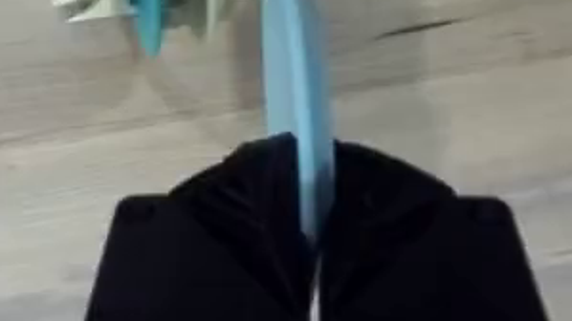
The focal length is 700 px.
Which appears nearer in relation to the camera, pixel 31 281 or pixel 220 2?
pixel 220 2

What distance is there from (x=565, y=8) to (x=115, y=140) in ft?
0.955

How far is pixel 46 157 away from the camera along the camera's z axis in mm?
415

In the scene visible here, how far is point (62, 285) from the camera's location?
0.440 meters

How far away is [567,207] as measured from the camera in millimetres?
476

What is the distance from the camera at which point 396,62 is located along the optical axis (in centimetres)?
42.8

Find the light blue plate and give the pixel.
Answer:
[295, 88]

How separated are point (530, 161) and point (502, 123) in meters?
0.035

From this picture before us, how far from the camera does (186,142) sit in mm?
424

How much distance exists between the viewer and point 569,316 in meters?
0.501

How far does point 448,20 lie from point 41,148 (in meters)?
0.256

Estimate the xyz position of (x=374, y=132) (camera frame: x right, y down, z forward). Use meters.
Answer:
(0.056, -0.018, 0.440)

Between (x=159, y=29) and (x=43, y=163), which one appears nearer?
(x=159, y=29)

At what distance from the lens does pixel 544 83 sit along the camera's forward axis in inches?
17.60

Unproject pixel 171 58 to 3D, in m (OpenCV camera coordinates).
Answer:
(-0.067, -0.060, 0.408)

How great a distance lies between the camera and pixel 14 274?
43.3 centimetres

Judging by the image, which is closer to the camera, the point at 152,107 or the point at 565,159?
the point at 152,107
